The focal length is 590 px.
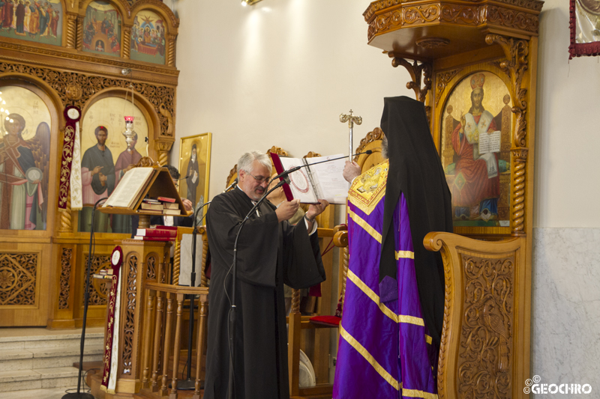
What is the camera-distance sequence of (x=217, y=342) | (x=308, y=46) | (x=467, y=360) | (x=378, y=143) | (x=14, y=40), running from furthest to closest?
1. (x=14, y=40)
2. (x=308, y=46)
3. (x=378, y=143)
4. (x=217, y=342)
5. (x=467, y=360)

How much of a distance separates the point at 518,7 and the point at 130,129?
529 centimetres

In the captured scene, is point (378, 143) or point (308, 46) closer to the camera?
point (378, 143)

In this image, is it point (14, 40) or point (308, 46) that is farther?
point (14, 40)

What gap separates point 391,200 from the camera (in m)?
3.10

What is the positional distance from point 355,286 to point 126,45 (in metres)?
6.49

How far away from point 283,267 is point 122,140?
17.6 ft

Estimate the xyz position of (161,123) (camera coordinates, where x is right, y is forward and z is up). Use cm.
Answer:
(-202, 867, 112)

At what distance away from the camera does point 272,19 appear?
674cm

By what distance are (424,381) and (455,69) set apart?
2.04 m

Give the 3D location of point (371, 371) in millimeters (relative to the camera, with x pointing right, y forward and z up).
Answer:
(380, 3154, -916)

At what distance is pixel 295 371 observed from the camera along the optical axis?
438cm

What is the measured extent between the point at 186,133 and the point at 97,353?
10.5ft

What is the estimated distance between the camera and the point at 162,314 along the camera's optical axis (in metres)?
5.05

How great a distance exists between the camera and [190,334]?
508 cm

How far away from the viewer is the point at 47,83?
7852 mm

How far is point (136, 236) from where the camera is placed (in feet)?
17.0

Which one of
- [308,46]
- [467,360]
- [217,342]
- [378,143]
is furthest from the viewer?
[308,46]

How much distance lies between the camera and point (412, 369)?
9.70 ft

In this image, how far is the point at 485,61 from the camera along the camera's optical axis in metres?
3.69

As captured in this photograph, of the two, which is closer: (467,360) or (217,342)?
(467,360)

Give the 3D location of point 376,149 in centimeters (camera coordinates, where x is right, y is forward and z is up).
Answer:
(63, 485, 41)

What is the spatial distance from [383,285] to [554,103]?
4.73 feet
